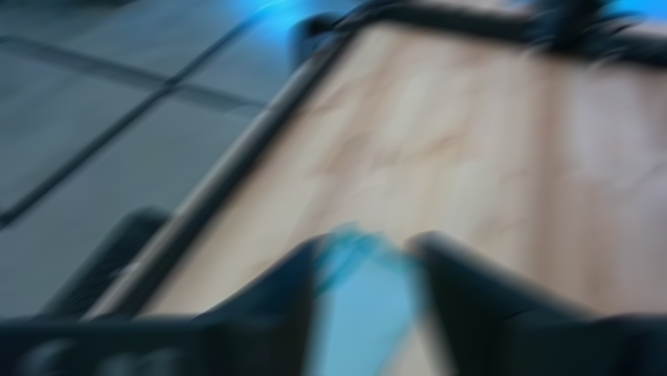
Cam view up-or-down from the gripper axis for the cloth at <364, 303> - down
